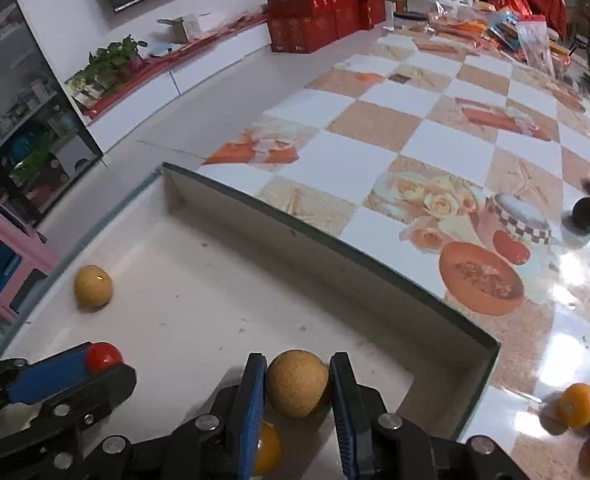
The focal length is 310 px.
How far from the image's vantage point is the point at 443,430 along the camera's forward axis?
88 mm

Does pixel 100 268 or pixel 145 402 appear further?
pixel 100 268

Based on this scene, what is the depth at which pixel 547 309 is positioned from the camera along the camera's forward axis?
125 millimetres

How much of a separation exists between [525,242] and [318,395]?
0.156m

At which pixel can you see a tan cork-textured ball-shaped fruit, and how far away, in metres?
(297, 384), 0.097 metres

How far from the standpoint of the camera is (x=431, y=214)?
0.175 meters

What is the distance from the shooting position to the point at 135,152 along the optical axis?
1390 millimetres

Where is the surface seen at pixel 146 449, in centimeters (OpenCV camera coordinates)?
(-4.0, 5.4, 6.2)

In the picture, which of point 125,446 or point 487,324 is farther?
point 487,324

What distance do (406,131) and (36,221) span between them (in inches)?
65.51

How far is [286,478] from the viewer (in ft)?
0.320

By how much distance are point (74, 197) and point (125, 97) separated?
0.574 metres

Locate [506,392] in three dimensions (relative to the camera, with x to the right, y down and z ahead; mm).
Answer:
(99, 66, 106)

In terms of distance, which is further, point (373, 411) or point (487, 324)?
point (487, 324)

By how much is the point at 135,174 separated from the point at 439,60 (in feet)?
4.285

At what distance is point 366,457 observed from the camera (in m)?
0.061

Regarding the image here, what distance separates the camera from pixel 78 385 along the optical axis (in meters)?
0.097

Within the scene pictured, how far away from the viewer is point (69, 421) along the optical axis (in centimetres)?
7.6

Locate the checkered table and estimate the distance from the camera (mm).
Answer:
(456,142), 217 mm
